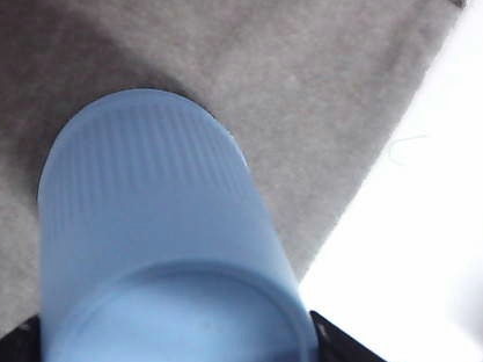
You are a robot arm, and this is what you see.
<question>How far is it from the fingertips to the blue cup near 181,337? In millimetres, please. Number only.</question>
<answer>20</answer>
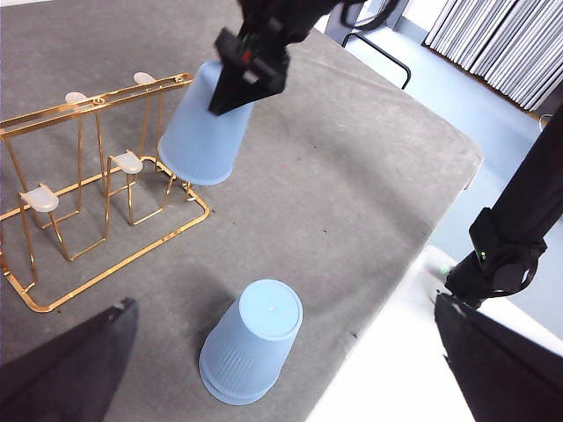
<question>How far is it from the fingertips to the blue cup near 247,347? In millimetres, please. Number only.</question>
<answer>234</answer>
